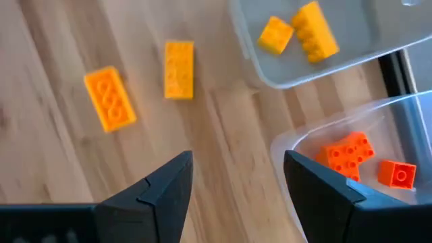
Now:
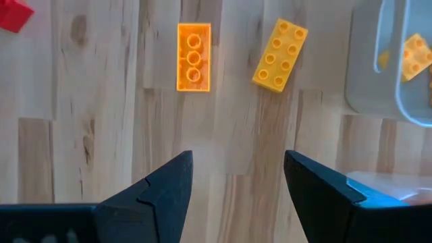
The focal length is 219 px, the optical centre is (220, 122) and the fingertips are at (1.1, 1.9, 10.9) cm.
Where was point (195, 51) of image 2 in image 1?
[109, 93]
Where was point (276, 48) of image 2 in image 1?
[172, 65]
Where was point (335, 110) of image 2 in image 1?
[243, 94]
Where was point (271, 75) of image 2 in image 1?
[178, 88]
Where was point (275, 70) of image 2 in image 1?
[180, 83]
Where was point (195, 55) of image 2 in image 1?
[110, 96]
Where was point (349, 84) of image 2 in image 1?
[244, 69]
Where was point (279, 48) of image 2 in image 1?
[175, 64]
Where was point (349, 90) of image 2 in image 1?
[245, 73]
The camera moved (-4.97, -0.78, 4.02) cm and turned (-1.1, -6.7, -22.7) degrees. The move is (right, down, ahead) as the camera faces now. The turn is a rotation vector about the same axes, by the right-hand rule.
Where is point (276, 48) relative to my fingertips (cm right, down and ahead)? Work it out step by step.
Same point in image 1: (172, 65)
Lens distortion: small
With the camera's turn undone = (172, 65) rotated by (1.1, 6.7, 22.7) degrees = (224, 52)
Parallax in x = 224 − 276 = -52 px
Pixels from centre = 224 − 220 = 4 px
Depth = (focal length × move right − pixels from centre × move ahead) ÷ parallax = (219 × (-4.97) − 4 × 4.02) ÷ (-52) = (-1088.43 − 16.08) ÷ (-52) = -1104.51 ÷ (-52) = 21.2 cm
Right of the camera = (x − centre x) × depth ÷ focal length = (276 − 220) × 21.2 ÷ 219 = 5.4 cm
Down from the camera = (y − centre y) × depth ÷ focal length = (48 − 122) × 21.2 ÷ 219 = -7.2 cm
From the fingertips = (right, down, depth) − fingertips = (5.4, -7.2, 21.2) − (1.1, 1.9, 10.9) = (4.3, -9.1, 10.3) cm
Is that point where the fingertips would close? no
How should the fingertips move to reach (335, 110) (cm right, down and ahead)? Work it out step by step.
Same point in image 1: (243, 94)
Lens distortion: small
With the camera's turn undone = (243, 94) rotated by (1.1, 6.7, 22.7) degrees = (279, 106)
Parallax in x = 279 − 335 = -56 px
Pixels from centre = 279 − 220 = 59 px
Depth = (focal length × move right − pixels from centre × move ahead) ÷ parallax = (219 × (-4.97) − 59 × 4.02) ÷ (-56) = (-1088.43 − 237.18) ÷ (-56) = -1325.61 ÷ (-56) = 23.7 cm
Right of the camera = (x − centre x) × depth ÷ focal length = (335 − 220) × 23.7 ÷ 219 = 12.4 cm
Down from the camera = (y − centre y) × depth ÷ focal length = (110 − 122) × 23.7 ÷ 219 = -1.3 cm
From the fingertips = (right, down, depth) − fingertips = (12.4, -1.3, 23.7) − (1.1, 1.9, 10.9) = (11.3, -3.2, 12.8) cm
Is that point where the fingertips would close? no
